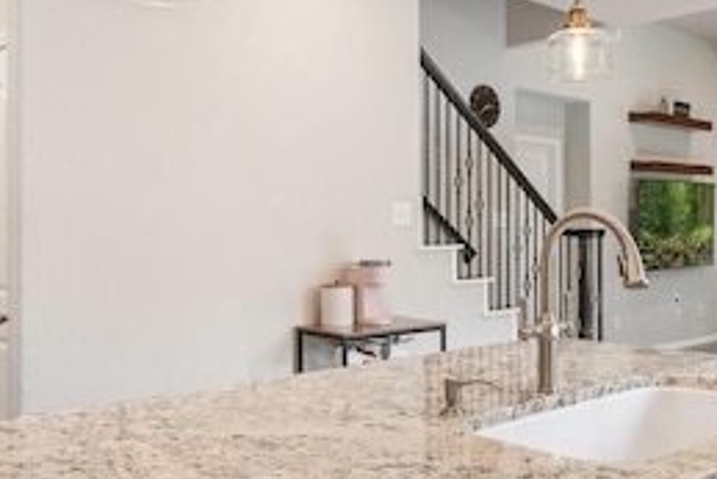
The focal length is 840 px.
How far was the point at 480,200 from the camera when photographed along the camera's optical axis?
538 centimetres

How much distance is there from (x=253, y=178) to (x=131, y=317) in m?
0.80

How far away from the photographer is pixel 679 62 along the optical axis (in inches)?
305

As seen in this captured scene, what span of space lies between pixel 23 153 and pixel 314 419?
2098 millimetres

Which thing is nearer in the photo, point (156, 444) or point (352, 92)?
point (156, 444)

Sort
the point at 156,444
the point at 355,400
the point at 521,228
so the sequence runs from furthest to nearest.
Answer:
the point at 521,228
the point at 355,400
the point at 156,444

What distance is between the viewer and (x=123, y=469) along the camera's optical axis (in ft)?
4.40

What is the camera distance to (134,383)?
138 inches

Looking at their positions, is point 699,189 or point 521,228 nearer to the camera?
point 521,228

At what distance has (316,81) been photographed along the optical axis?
403cm

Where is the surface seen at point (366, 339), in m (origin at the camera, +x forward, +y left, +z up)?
(3.68, -0.05, -0.43)

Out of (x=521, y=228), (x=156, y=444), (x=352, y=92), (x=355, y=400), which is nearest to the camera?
(x=156, y=444)

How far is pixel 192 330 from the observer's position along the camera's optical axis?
12.0 ft

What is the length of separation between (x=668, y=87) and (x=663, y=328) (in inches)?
90.1

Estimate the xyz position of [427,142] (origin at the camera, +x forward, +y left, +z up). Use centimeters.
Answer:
(523, -46, 61)

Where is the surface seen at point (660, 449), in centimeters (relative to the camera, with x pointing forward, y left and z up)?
(188, -71, -49)

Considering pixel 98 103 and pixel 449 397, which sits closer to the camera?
pixel 449 397

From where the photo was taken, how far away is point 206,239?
12.1ft

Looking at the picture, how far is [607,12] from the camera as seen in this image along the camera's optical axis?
5.46m

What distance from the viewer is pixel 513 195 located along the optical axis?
17.5 feet

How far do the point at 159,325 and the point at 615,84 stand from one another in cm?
502

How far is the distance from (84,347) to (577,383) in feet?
7.18

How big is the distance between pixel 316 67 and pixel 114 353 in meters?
1.59
